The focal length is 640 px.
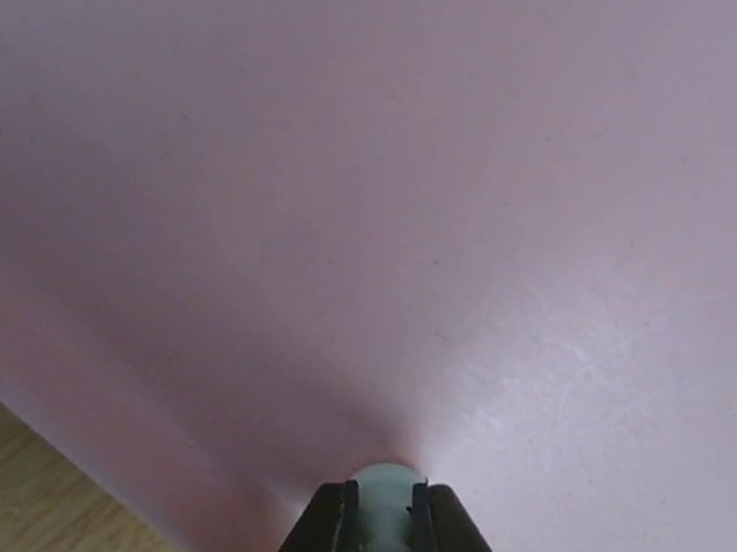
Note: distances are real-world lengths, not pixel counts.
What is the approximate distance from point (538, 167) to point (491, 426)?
4.2cm

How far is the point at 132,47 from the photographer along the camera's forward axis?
8.3cm

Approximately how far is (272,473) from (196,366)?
0.070ft

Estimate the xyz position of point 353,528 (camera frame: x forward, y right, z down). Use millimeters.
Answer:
(83, -2, 34)

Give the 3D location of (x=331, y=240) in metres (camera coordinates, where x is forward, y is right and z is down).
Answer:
(0.093, -0.005, -0.005)

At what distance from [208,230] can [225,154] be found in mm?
11

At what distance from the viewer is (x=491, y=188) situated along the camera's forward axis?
9.4 cm

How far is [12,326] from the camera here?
86 millimetres

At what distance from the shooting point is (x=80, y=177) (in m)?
0.09

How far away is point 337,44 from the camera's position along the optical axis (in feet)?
0.28

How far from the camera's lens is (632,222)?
0.10 meters

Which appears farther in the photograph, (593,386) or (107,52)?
(593,386)

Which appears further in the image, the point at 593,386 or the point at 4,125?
the point at 593,386

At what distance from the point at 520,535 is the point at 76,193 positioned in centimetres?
9.0

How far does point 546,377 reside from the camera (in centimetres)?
10.3

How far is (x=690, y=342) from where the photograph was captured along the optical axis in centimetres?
10.5

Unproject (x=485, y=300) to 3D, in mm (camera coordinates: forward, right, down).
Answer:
(98, 18, 4)

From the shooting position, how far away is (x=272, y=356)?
0.10 meters

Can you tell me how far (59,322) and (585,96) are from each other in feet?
0.27
